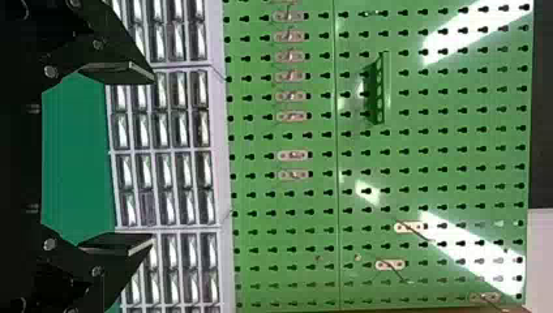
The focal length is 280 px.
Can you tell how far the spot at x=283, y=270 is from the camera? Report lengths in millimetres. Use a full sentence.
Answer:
The range from the camera to the spot at x=283, y=270 is 752mm.
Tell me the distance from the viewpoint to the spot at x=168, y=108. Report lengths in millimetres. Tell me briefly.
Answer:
The spot at x=168, y=108 appears at a camera distance of 568mm.
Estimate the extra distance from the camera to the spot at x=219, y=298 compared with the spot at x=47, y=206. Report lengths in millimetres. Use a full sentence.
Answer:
The distance from the camera to the spot at x=219, y=298 minus the distance to the spot at x=47, y=206 comes out to 162mm.
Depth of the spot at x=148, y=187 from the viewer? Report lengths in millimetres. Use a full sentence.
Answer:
Along the camera's viewing axis, the spot at x=148, y=187 is 584mm out.
